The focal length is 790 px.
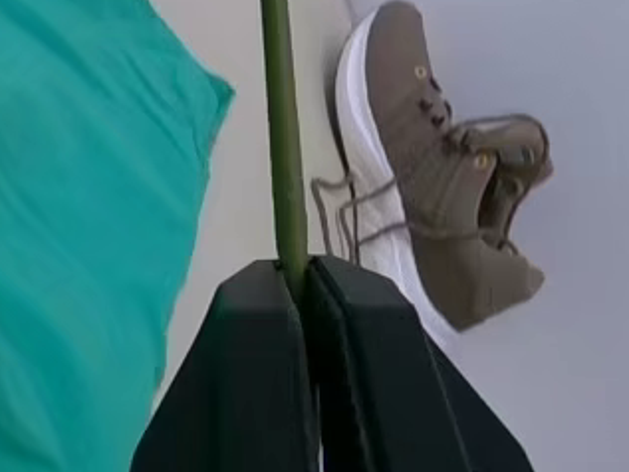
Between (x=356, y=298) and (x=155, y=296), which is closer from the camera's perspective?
(x=356, y=298)

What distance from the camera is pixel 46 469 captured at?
0.819 ft

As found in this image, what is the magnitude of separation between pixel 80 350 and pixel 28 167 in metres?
0.071

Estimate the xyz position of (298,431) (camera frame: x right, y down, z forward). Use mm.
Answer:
(-1, 16, 65)

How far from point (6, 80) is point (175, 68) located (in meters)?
0.129

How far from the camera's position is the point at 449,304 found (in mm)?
547

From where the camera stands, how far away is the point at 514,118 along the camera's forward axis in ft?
1.823

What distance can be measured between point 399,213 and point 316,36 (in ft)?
0.535

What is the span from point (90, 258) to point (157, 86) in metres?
0.114

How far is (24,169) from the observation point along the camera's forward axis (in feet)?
0.921

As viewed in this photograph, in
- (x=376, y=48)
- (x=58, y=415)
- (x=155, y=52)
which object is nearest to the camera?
(x=58, y=415)

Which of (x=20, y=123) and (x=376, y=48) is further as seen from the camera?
(x=376, y=48)

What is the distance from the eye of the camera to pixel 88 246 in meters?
0.305

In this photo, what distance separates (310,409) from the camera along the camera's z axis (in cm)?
6.9

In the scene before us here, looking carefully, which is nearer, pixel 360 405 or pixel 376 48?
pixel 360 405

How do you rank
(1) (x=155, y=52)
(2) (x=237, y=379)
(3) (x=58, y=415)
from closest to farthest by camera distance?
(2) (x=237, y=379) → (3) (x=58, y=415) → (1) (x=155, y=52)

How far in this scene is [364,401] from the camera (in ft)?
0.226

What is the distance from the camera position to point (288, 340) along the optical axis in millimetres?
74

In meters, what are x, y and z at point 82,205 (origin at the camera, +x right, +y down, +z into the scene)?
(-0.094, -0.012, 0.308)

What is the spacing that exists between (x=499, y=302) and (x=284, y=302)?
484 millimetres

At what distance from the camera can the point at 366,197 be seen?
56.3 centimetres

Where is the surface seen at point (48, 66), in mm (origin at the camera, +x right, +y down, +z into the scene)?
(-109, -70, 308)

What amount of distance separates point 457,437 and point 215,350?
0.023 meters
